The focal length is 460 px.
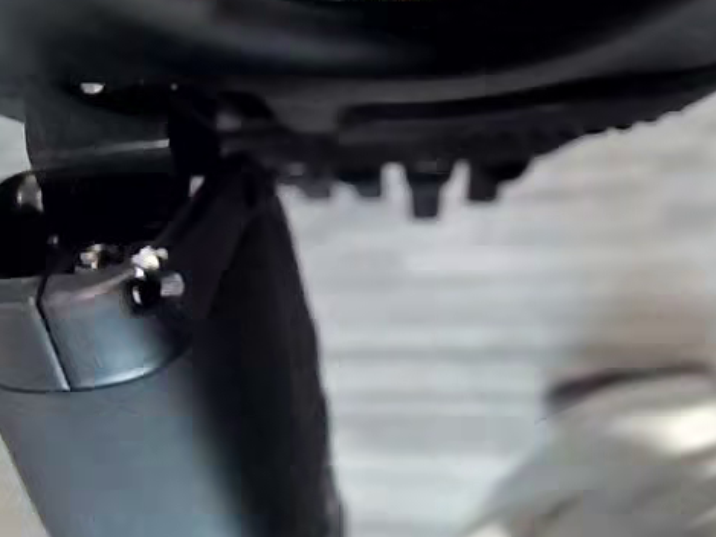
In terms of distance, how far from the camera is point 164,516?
5.6 centimetres

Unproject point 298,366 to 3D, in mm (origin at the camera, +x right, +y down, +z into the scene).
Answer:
(-9, 15, 71)

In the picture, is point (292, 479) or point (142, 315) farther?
point (292, 479)

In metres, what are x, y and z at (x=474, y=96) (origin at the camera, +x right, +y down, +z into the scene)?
(0.016, -0.024, 0.064)

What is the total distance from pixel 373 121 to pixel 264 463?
1.97 inches

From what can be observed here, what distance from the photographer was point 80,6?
0.047m

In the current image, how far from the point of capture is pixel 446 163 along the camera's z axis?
8.2cm

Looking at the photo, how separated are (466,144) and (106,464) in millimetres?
67

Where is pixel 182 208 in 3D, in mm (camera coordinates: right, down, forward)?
(-21, -7, 56)

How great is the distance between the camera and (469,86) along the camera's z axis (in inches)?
2.23

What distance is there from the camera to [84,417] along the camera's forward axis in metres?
0.051

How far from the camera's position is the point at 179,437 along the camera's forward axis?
5.3cm

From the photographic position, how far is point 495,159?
0.265 ft

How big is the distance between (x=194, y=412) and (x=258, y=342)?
1.2 cm

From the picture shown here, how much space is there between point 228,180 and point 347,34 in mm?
23

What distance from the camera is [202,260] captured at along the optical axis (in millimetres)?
53

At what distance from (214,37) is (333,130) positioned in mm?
23

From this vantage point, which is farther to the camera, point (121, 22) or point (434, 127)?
point (434, 127)

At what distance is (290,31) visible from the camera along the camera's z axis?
0.050 meters
